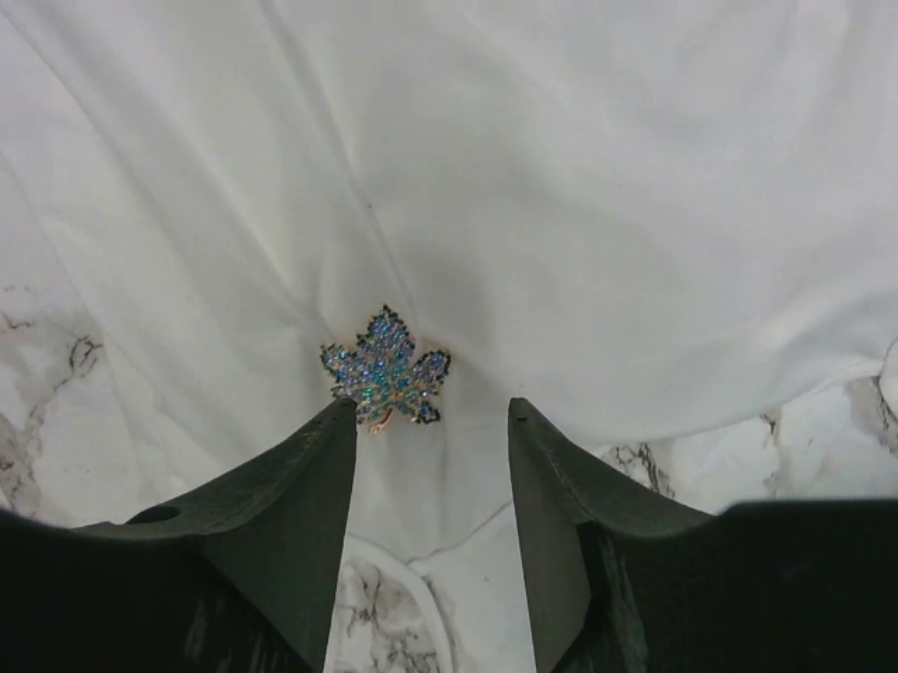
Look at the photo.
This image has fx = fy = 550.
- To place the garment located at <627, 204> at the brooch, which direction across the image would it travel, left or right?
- Left
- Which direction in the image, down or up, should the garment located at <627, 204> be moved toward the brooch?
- Down
